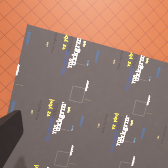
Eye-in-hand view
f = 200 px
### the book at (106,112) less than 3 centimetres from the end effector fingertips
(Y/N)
N

